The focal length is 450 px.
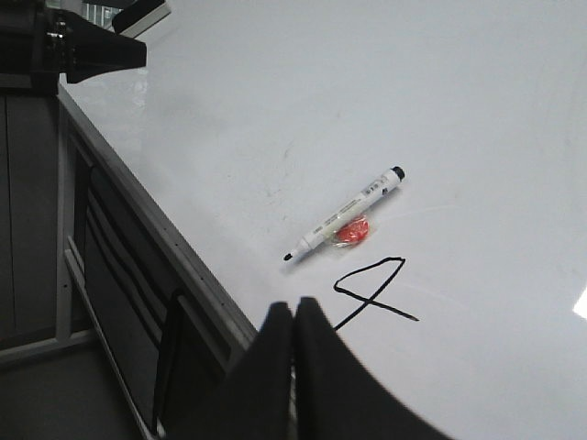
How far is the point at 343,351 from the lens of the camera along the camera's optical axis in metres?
0.086

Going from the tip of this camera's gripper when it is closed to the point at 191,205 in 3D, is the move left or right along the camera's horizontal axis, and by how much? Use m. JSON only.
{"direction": "left", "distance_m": 0.121}

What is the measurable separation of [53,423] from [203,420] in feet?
4.517

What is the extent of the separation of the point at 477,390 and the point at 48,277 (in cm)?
117.2

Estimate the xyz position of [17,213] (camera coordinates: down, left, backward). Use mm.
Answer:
(6, 649, -1054)

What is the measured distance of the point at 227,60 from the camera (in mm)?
663

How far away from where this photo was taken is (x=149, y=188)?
56.3 cm

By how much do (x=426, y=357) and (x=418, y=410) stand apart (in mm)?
38

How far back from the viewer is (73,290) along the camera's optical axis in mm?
1235

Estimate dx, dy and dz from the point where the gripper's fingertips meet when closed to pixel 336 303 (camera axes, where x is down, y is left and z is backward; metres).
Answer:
(0.047, -0.032, -0.261)

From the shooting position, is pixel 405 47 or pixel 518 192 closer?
pixel 518 192

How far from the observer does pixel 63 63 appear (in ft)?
1.224

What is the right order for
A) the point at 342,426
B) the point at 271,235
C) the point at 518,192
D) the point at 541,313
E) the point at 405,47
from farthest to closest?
the point at 405,47, the point at 271,235, the point at 518,192, the point at 541,313, the point at 342,426

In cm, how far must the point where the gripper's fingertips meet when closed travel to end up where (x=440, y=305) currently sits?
25.1

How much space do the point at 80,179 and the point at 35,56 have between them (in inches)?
29.44

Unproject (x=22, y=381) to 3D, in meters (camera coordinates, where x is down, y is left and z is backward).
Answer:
(0.477, 0.763, -1.258)

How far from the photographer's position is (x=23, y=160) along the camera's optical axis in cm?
99.4

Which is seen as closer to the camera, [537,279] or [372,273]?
[537,279]

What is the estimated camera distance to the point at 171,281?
57.5 centimetres

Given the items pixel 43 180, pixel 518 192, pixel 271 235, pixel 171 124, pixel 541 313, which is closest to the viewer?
pixel 541 313

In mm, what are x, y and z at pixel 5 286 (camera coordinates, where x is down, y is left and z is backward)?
(190, 731, -1134)

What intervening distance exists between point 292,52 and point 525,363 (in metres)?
0.464

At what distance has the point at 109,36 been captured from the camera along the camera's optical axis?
0.398 meters

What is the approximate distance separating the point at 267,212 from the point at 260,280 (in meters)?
0.077

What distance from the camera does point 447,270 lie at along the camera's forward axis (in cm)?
35.1

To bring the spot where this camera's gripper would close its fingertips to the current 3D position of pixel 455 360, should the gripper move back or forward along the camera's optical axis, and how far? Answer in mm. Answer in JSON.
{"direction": "forward", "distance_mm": 203}

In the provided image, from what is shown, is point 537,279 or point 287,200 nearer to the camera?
point 537,279
